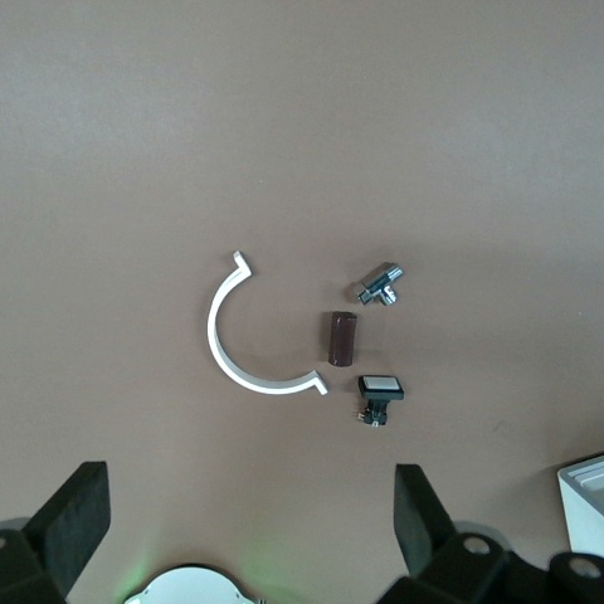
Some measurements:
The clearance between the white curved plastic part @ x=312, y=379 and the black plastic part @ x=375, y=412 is 4.1 cm.
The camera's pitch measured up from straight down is 16°.
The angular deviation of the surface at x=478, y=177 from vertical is 90°.
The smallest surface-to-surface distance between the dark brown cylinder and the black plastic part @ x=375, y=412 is 2.7 cm.
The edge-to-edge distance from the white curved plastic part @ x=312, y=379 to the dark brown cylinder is 2.2 cm.
